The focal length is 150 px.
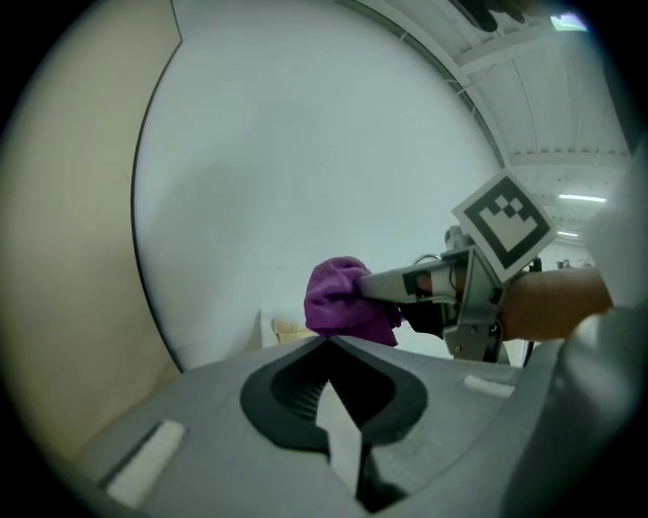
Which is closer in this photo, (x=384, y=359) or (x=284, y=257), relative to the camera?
(x=384, y=359)

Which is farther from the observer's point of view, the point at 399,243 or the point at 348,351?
the point at 399,243

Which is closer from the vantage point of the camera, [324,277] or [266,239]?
[324,277]

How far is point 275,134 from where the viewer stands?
13.61 inches

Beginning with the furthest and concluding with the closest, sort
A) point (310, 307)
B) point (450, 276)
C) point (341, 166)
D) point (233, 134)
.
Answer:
point (341, 166), point (233, 134), point (310, 307), point (450, 276)

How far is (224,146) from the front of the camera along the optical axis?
30.2cm

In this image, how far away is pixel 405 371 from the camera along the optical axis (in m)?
0.06

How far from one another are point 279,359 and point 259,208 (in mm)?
381

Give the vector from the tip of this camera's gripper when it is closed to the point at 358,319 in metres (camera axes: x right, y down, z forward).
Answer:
(0.028, 0.010, 0.042)

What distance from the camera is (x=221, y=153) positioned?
303 millimetres

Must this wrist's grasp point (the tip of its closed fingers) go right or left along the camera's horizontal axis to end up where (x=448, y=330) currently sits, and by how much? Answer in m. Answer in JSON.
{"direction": "right", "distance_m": 0.102}

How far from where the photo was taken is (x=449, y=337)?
10.7 centimetres

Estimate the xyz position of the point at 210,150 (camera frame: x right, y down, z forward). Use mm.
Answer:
(-297, -283, 289)

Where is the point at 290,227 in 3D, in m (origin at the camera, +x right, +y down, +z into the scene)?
(-0.096, -0.088, 0.408)

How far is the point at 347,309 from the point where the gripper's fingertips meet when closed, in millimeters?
47

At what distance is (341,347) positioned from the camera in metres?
0.09

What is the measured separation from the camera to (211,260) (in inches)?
13.34

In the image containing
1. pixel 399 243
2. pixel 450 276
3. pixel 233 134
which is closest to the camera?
pixel 450 276

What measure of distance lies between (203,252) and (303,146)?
400 millimetres

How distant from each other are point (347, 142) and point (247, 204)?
1.232 ft

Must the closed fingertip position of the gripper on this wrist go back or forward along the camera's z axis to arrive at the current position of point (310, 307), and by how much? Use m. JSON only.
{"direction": "forward", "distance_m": 0.039}

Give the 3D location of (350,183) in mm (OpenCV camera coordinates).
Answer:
(83, -242, 455)

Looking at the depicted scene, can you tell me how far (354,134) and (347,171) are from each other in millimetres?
153

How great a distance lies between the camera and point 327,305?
0.15m

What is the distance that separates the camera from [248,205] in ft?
1.17

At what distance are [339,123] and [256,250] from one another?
1.589ft

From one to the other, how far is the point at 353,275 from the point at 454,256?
104mm
